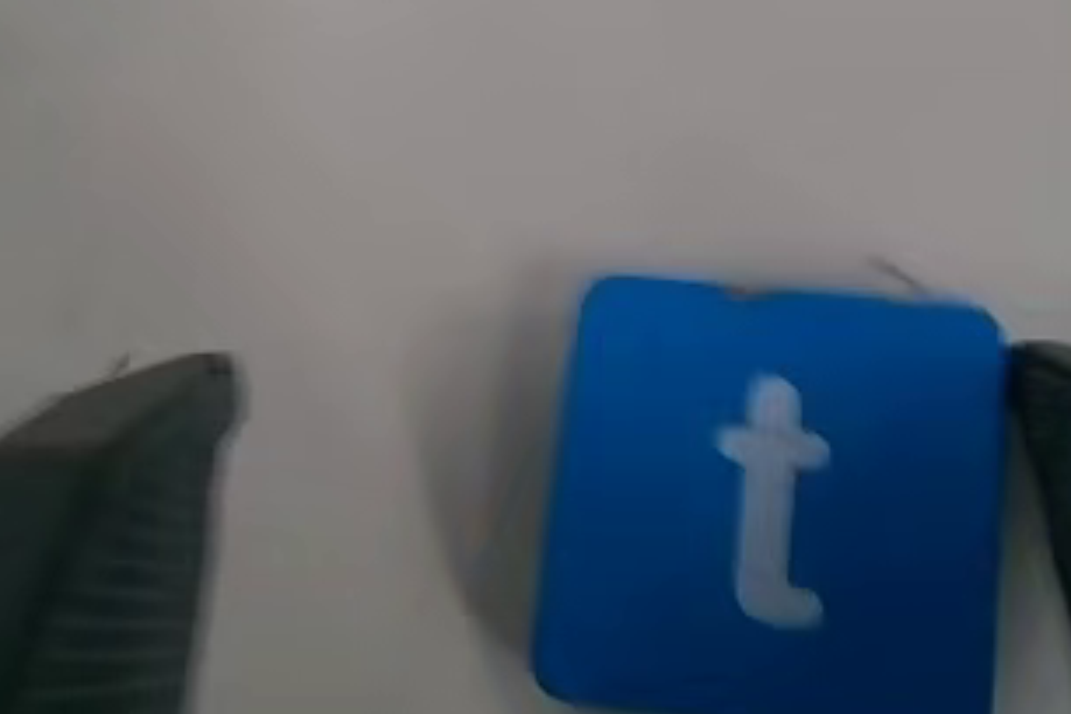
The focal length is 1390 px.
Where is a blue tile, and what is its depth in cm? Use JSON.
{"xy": [775, 456], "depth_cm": 11.0}
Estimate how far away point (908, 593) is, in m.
0.11
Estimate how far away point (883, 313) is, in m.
0.11
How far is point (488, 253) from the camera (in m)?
0.14
